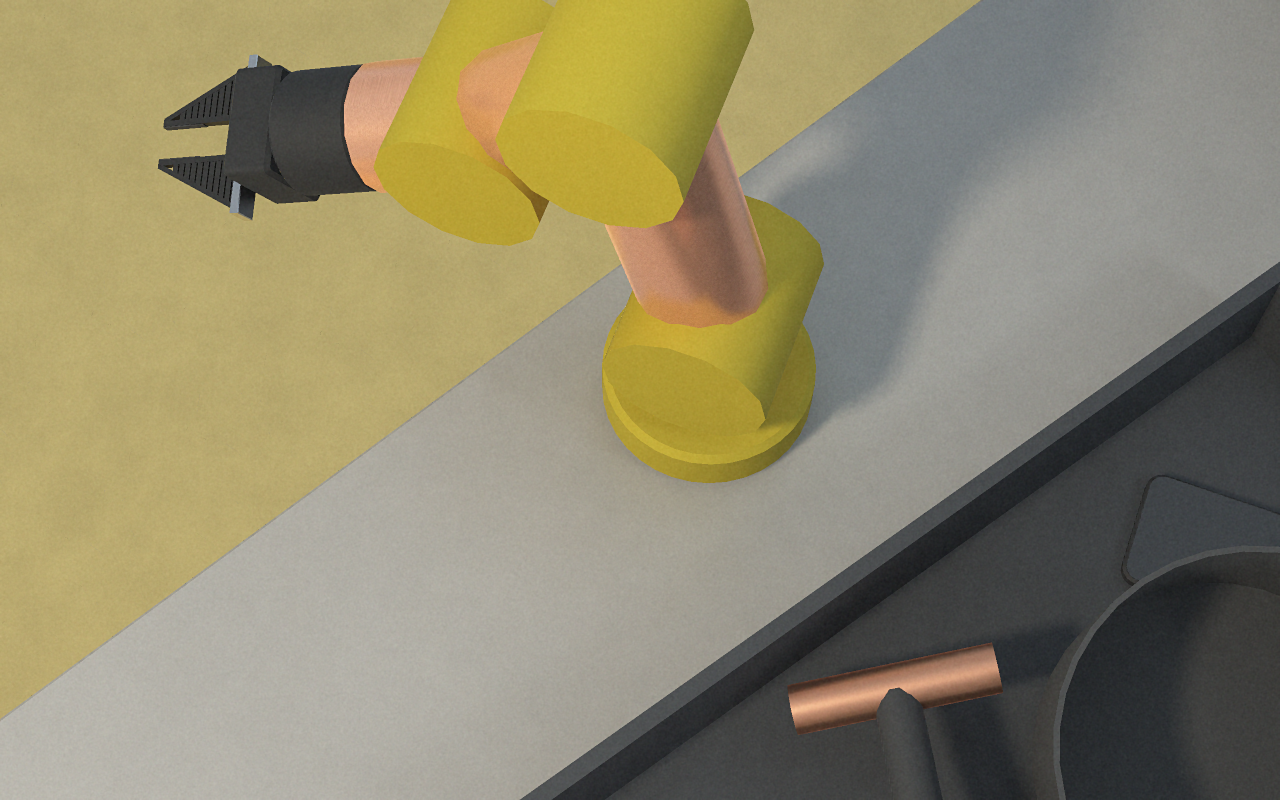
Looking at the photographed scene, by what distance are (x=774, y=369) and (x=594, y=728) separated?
22.1cm

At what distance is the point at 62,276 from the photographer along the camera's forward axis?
7.510 ft

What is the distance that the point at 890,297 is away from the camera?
4.670ft

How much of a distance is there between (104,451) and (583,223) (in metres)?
0.50

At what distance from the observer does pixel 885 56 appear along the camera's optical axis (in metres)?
2.41

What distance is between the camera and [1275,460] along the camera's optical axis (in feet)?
4.53

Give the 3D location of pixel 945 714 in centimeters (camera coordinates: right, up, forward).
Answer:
(16.8, -17.3, 131.2)

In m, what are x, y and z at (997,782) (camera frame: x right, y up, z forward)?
(0.194, -0.207, 1.296)

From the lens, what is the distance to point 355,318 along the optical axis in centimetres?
227.5

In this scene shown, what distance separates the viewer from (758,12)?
7.968ft

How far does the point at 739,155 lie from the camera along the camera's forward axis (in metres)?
2.36

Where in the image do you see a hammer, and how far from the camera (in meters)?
(899, 708), 1.243 meters

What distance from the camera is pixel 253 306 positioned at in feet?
7.47

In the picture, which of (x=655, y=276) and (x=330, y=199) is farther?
(x=330, y=199)

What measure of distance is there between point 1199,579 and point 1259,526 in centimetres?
11.3

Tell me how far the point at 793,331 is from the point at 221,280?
1109mm

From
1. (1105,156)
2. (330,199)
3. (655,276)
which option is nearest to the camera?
(655,276)

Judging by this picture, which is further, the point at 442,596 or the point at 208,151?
the point at 208,151
